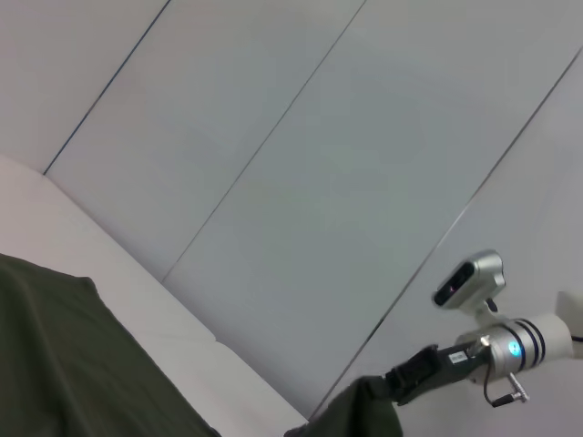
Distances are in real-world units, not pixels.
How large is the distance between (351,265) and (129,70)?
634 millimetres

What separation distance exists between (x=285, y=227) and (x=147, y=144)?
0.35m

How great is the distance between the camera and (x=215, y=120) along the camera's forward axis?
3.595 feet

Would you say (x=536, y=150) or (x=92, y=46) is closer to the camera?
(x=536, y=150)

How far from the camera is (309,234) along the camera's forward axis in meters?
0.98

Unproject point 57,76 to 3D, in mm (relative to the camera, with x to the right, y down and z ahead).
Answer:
(-446, -287, 1099)

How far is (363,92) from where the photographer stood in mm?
1006

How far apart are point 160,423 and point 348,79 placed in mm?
704

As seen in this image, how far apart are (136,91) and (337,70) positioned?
42.9 cm

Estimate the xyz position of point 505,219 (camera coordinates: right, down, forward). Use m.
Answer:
(0.346, -0.004, 0.882)

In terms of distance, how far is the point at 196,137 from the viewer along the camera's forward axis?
1.10 meters

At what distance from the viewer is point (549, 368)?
814mm

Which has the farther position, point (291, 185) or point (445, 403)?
point (291, 185)

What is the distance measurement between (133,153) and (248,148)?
0.833 feet

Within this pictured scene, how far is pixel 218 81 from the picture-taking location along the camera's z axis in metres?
1.11

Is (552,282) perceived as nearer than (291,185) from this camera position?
Yes

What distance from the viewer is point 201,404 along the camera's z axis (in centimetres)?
66.8

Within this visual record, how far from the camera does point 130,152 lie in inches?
45.08

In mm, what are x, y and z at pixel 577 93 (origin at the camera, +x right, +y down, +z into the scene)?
(461, -204, 884)

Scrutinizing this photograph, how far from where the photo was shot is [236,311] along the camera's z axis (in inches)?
39.32

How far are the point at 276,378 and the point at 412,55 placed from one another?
24.13 inches
